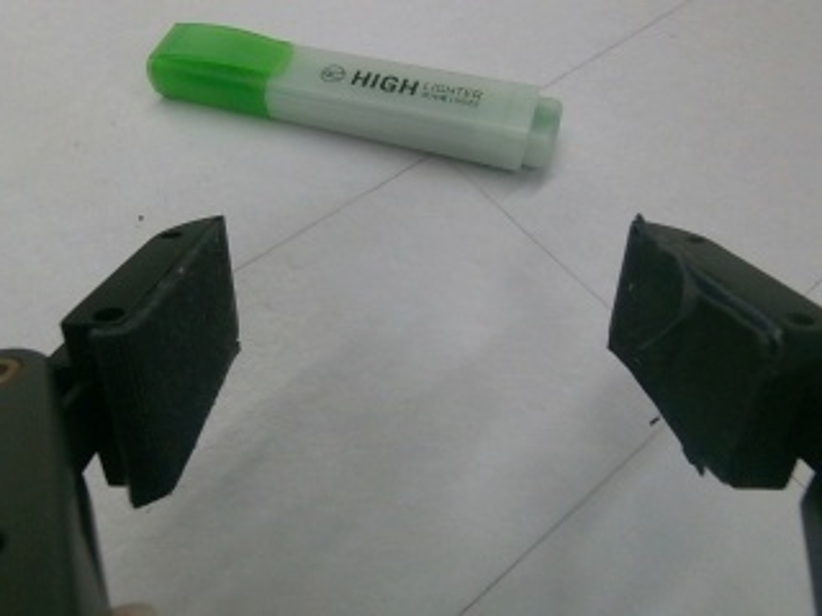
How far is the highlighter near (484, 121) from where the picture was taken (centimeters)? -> About 14.7 cm from the camera.
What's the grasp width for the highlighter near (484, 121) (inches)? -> About 0.8 in, judging by the image.
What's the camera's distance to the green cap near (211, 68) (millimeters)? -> Around 160 mm.
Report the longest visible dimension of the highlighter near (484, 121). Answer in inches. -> Roughly 4.7 in at its longest.
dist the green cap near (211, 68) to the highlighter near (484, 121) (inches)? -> Best guess: 3.2 in.
